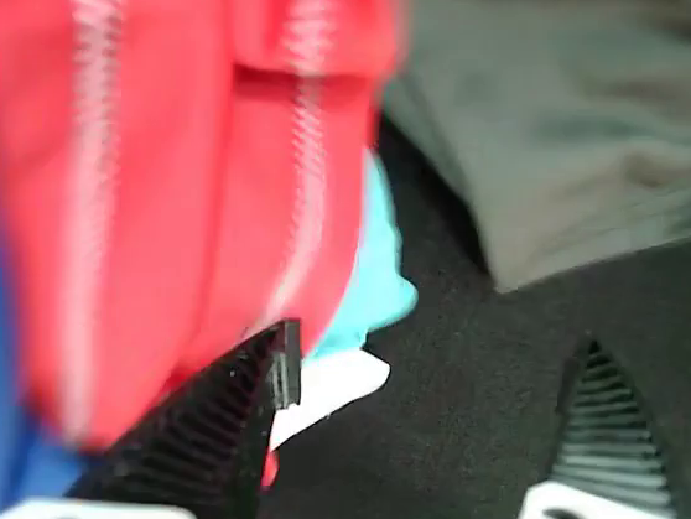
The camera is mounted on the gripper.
In this photo, does the red shirt seen at x=175, y=170 lie less than 100 mm from the point the shot was taken from? Answer yes or no.
Answer:
No.
What distance separates the spot at pixel x=637, y=271 from the red shirt seen at x=175, y=170?
Answer:
~161 mm.
Judging from the image, how far is the spot at pixel x=39, y=171 from the spot at pixel x=29, y=143?
Answer:
~7 mm.
I'd like to know the distance between the spot at pixel x=278, y=176 and the spot at pixel x=321, y=200.
Answer:
~13 mm.
Which is nearer in depth, the spot at pixel x=633, y=9 or the spot at pixel x=637, y=271?
Answer:
The spot at pixel x=633, y=9.
